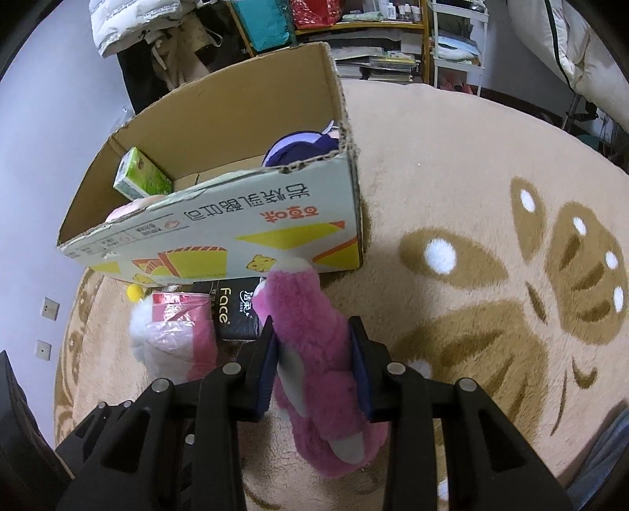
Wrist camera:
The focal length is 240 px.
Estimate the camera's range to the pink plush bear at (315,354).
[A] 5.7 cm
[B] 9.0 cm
[B]
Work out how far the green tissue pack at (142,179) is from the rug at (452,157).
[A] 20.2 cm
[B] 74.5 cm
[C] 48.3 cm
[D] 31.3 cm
[D]
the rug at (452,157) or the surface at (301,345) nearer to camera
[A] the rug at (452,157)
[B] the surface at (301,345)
[B]
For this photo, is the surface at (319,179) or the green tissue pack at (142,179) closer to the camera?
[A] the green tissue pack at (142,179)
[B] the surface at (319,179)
[B]
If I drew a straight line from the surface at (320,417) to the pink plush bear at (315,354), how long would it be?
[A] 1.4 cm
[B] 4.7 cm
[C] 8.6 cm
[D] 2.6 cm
[D]
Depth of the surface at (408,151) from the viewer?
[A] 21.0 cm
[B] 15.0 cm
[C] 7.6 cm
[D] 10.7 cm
[A]
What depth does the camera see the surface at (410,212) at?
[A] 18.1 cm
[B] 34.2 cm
[A]
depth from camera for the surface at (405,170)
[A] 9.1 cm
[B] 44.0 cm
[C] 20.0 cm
[C]
